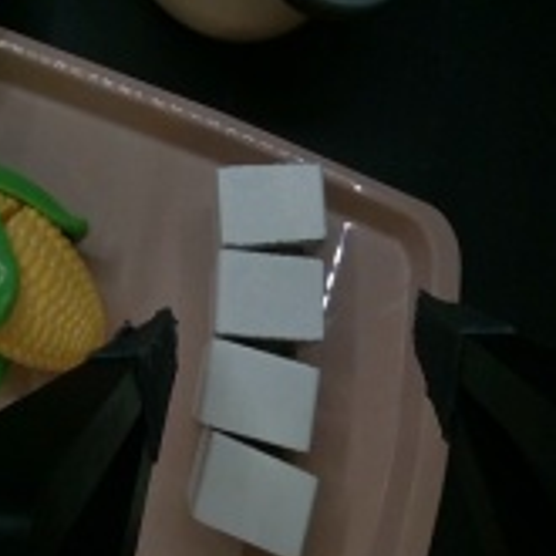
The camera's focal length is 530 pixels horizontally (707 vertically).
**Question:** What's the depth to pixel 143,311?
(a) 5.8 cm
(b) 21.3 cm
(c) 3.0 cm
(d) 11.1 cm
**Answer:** b

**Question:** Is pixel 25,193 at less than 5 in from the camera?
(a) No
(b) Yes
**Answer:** a

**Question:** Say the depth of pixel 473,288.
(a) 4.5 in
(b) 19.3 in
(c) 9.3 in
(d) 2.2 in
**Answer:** c

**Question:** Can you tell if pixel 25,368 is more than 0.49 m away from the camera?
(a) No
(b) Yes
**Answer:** a

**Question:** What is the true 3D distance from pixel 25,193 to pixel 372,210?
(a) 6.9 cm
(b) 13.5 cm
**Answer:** b

